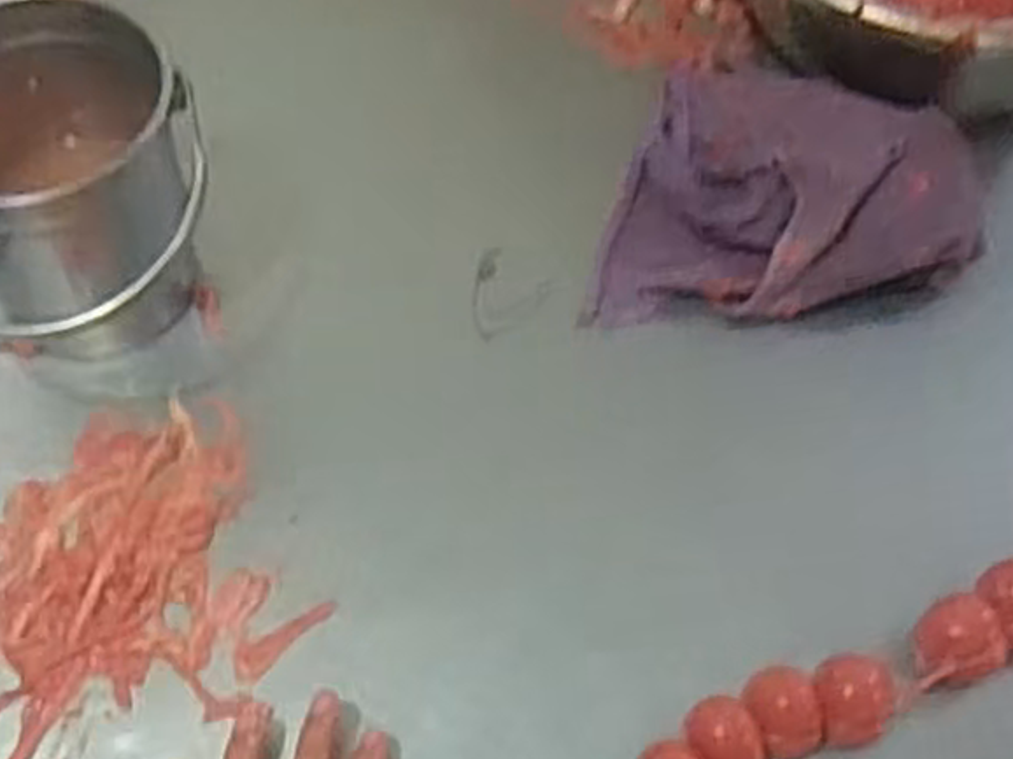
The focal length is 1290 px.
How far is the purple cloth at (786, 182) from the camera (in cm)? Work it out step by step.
Edges: (616, 202), (984, 192)
True size ≈ 19.5 cm
Apparent size = √((984 − 616)² + (202 − 192)²) = 368 px
Distance = focal length × true size / apparent size = 1290 × 19.5 / 368 = 68.4 cm
